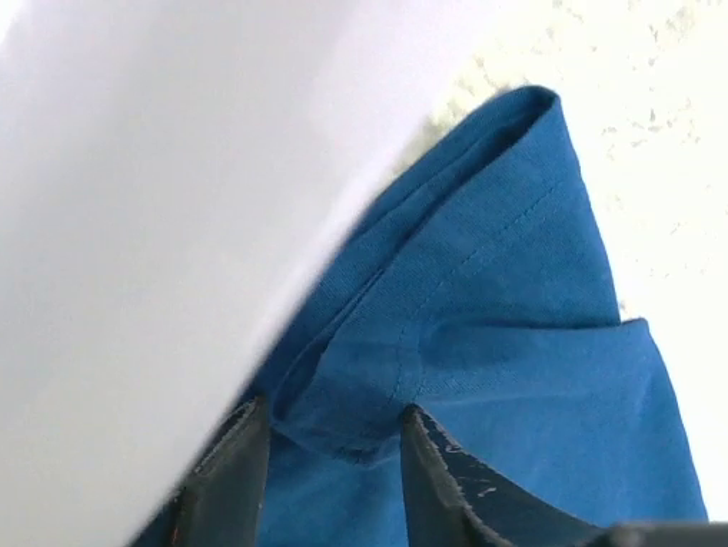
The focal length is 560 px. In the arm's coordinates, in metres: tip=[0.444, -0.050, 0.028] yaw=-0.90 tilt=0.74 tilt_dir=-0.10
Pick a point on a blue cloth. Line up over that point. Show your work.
Blue cloth: at (466, 304)
Going straight down, the gripper lands at: (309, 393)
Error right in the image ~ 0.053 m
Error up in the image ~ 0.020 m
Image right, in the arm's axes = (cos(yaw), sin(yaw)) = (cos(-0.90), sin(-0.90)) = (0.622, -0.783)
Image up, in the arm's axes = (-sin(yaw), cos(yaw)) = (0.783, 0.622)
Move = error right * image right + error up * image up = 0.053 * (0.622, -0.783) + 0.020 * (0.783, 0.622) = (0.049, -0.029) m
New position = tip + move = (0.444, -0.050) + (0.049, -0.029) = (0.493, -0.079) m
Distance to move = sqrt(0.049**2 + (-0.029)**2) = 0.057 m
Already lined up (within 0.02 m)? 0.057 >= 0.02, so no
